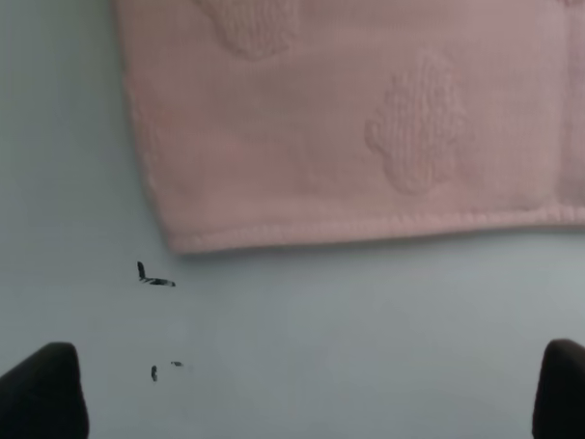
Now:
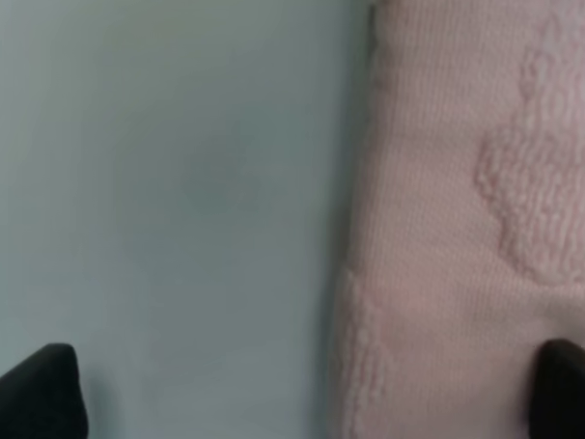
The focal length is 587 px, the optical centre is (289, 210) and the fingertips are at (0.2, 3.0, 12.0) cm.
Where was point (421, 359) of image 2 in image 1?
[179, 126]
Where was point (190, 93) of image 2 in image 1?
out of view
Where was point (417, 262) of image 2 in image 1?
[162, 56]
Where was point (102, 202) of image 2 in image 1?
out of view
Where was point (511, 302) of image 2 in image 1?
[235, 77]
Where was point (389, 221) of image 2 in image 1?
[133, 28]
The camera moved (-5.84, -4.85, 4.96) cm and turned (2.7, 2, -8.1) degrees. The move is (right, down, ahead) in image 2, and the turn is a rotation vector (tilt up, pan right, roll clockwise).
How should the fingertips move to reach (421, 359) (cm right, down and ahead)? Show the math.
In image 1: (179, 126)
Lens distortion: small
Corrected for the turn = (179, 126) rotated by (-2.7, -2, 8.1) degrees = (169, 137)
Parallax in x = 169 − 421 = -252 px
Pixels from centre = 169 − 289 = -120 px
Depth = (focal length × move right − pixels from centre × move ahead) / parallax = (587 × (-5.84) − (-120) × 4.96) / (-252) = (-3428.08 − (-595.2)) / (-252) = -2832.88 / (-252) = 11.2 cm
Right of the camera = (x − centre x) × depth / focal length = (421 − 289) × 11.2 / 587 = 2.5 cm
Down from the camera = (y − centre y) × depth / focal length = (359 − 210) × 11.2 / 587 = 2.8 cm
From the fingertips = (right, down, depth) − fingertips = (2.5, 2.8, 11.2) − (0.2, 3.0, 12.0) = (2.3, -0.2, -0.8) cm
Between the fingers? maybe
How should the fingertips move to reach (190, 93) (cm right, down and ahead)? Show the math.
In image 1: out of view, so can't triangulate
Depth ≈ 11.6 cm
Right of the camera = (x − centre x) × depth / focal length = (190 − 289) × 11.6 / 587 = -2.0 cm
Down from the camera = (y − centre y) × depth / focal length = (93 − 210) × 11.6 / 587 = -2.3 cm
From the fingertips = (right, down, depth) − fingertips = (-2.0, -2.3, 11.6) − (0.2, 3.0, 12.0) = (-2.2, -5.3, -0.4) cm
Between the fingers? no
